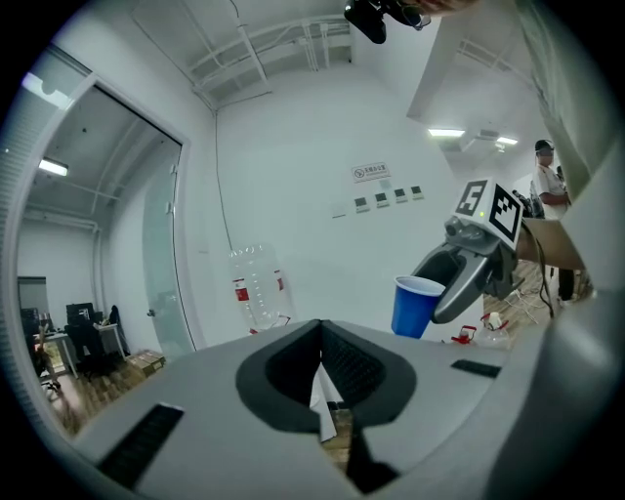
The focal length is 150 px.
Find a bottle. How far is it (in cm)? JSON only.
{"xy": [256, 288], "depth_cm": 65.0}
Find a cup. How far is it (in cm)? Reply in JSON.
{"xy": [417, 307], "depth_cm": 15.0}
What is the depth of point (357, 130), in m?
0.920
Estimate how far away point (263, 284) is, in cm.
66.9
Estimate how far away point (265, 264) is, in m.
0.686
